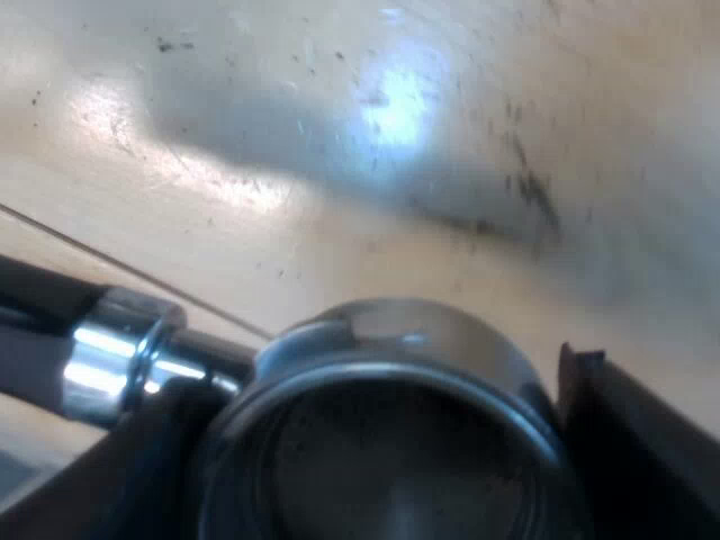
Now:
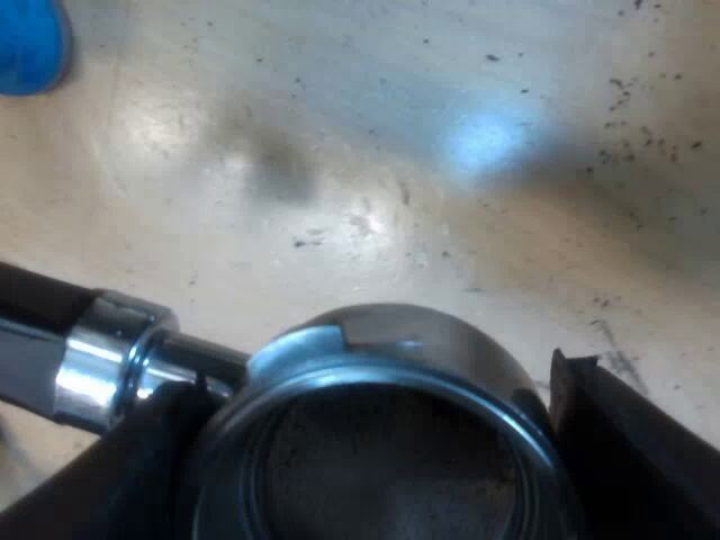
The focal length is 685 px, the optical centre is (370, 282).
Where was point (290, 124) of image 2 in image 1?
out of view
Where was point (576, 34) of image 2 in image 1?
out of view
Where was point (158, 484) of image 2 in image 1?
on the gripper
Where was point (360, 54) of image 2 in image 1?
out of view
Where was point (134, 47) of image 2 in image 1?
out of view
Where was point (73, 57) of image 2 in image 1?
out of view
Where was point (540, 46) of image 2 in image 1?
out of view
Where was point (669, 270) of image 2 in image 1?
[577, 101]
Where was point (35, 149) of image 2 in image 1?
out of view
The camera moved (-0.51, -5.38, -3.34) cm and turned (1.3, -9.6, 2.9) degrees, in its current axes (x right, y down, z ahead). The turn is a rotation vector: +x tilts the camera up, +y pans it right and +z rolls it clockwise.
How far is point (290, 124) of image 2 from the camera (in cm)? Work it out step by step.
Match in image 1: out of view, so can't triangulate
Estimated depth ≈ 27.3 cm
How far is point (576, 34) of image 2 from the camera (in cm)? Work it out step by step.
Match in image 1: out of view, so can't triangulate
Estimated depth ≈ 23.7 cm
